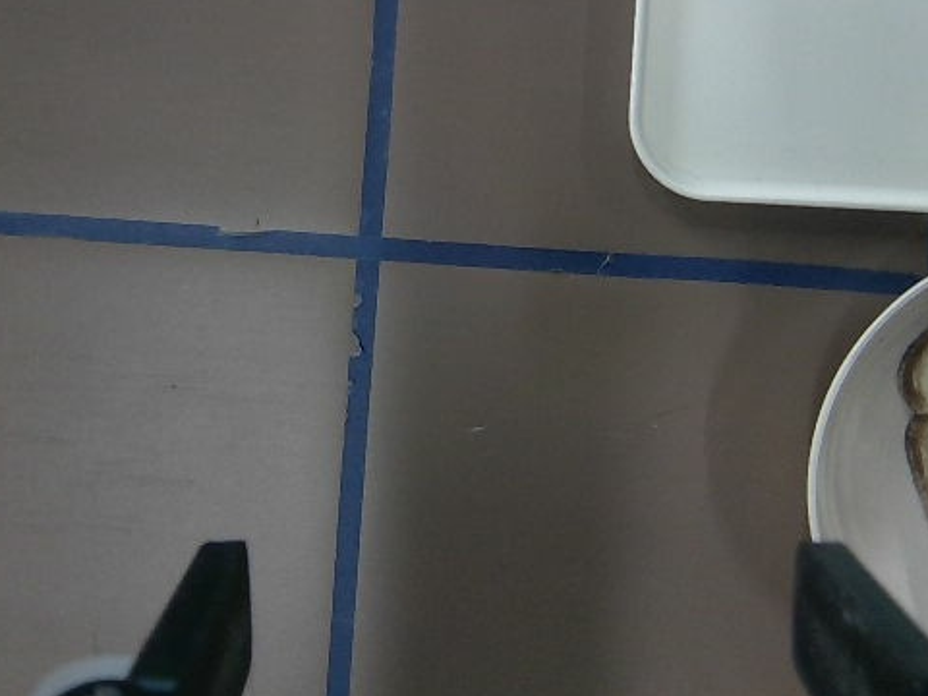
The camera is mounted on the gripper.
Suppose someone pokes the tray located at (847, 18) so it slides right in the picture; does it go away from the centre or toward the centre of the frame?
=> Away from the centre.
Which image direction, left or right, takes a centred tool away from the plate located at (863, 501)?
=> Left.
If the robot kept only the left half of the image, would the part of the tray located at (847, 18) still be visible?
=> No.
